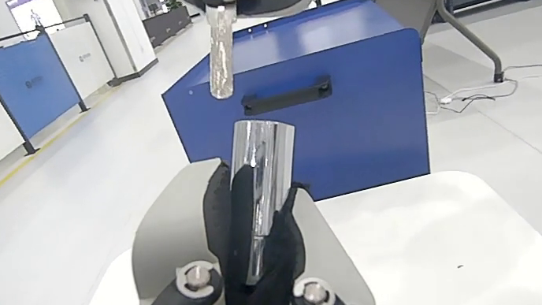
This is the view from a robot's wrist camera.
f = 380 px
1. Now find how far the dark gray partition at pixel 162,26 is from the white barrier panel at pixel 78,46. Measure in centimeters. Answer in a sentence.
From the white barrier panel at pixel 78,46 to the dark gray partition at pixel 162,26 it is 240.9 cm.
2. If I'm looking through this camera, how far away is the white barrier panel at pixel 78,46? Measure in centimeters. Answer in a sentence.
The white barrier panel at pixel 78,46 sits 526.9 cm from the camera.
